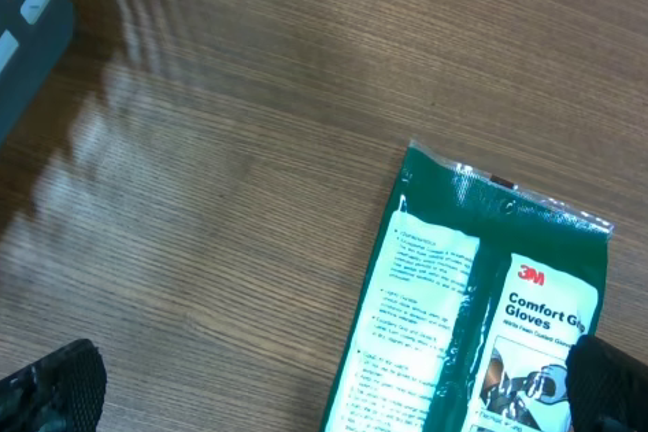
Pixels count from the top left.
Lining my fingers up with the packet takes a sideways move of 3.1 inches to the right.
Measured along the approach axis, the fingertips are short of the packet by 4.9 inches.
